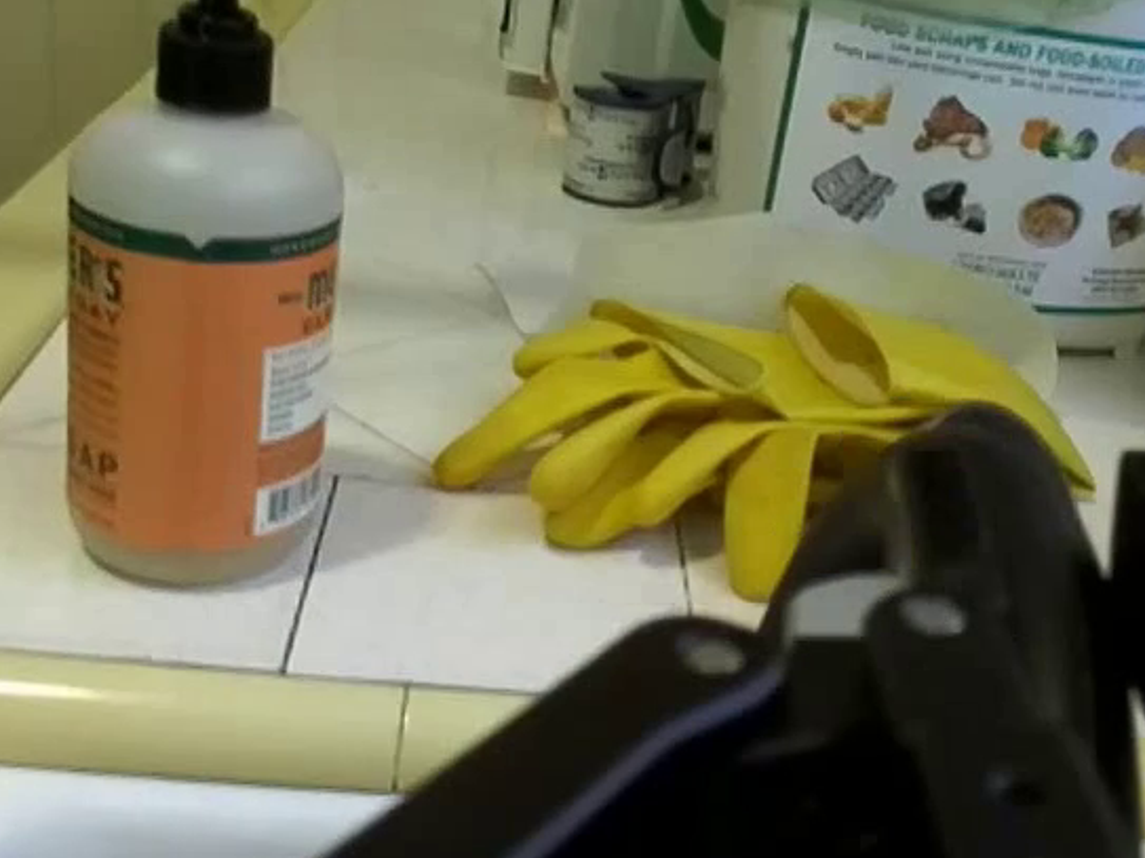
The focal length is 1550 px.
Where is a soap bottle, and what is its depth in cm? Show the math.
Position in the image: (203, 180)
Edge pixels: (69, 225), (337, 237)
Size in pixels = sqrt((337 - 69)^2 + (237 - 225)^2) = 268 px
Actual size ≈ 6.3 cm
Depth = focal length * actual size / size in pixels = 1550 * 6.3 / 268 = 36.4 cm
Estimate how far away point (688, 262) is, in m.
0.571
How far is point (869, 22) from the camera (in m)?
0.613
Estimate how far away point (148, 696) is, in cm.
37.3
